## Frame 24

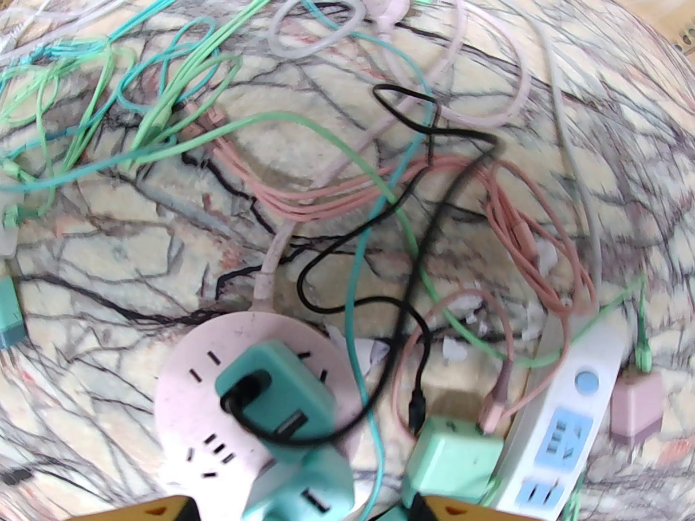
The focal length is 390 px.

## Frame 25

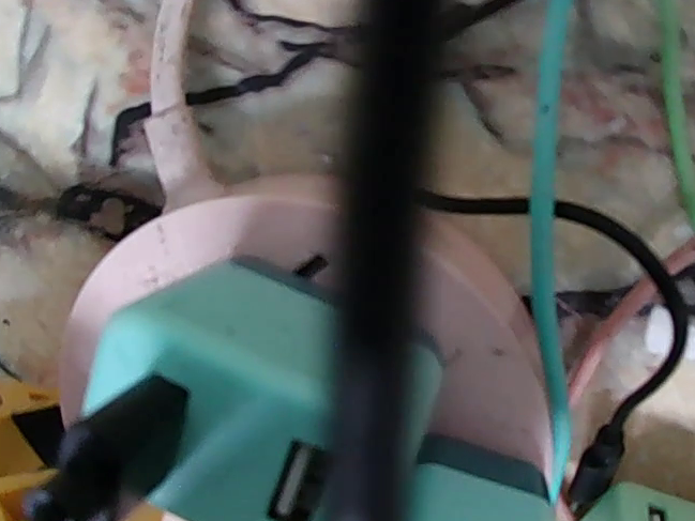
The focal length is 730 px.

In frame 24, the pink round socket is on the left.
